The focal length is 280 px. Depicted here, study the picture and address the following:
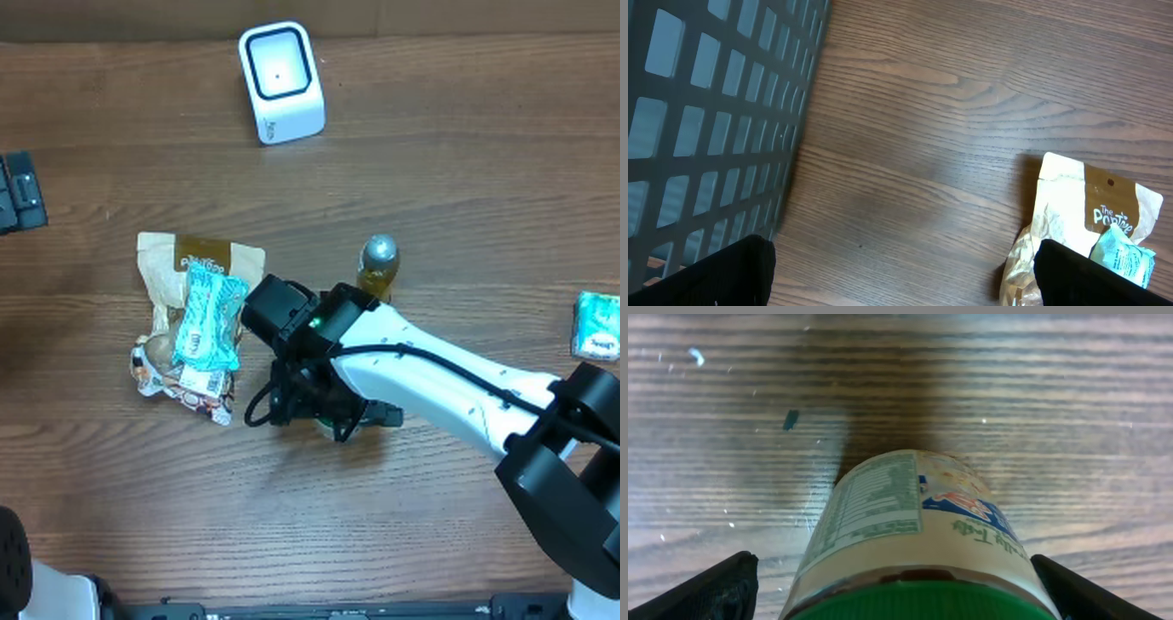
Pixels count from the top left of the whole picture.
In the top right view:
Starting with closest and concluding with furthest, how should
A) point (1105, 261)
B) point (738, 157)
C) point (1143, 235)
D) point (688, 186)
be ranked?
point (688, 186), point (738, 157), point (1105, 261), point (1143, 235)

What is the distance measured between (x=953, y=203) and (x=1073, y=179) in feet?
0.40

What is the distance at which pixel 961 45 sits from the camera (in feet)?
1.01

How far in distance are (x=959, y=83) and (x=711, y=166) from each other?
0.808ft

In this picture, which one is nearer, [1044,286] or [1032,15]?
[1044,286]

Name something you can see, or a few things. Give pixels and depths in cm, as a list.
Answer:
- basket [713, 110]: 15.4 cm
- table [909, 127]: 31.5 cm

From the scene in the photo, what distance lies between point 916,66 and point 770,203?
8.31 inches

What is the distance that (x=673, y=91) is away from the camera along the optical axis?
124mm

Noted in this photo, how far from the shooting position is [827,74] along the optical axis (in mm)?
320

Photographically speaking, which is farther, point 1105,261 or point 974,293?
point 974,293

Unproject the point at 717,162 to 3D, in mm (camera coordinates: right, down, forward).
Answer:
(-112, 5, 167)

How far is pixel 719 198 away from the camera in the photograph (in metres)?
0.18

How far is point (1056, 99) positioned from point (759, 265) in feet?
1.05

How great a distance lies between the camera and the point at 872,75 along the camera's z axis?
0.32 metres

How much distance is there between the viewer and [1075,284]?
0.07 m

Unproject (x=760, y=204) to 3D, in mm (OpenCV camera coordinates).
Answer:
(-125, 45, 246)

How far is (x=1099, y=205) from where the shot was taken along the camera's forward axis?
256 millimetres

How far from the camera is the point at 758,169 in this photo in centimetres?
22.4
